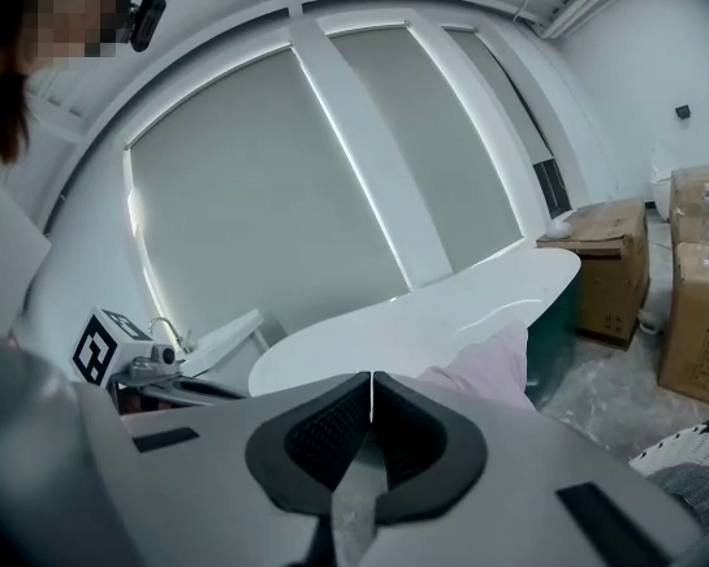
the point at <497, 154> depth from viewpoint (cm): 101.8
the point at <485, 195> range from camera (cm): 110.1
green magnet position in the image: not in the image
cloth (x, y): <484, 362>
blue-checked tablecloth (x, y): not in view
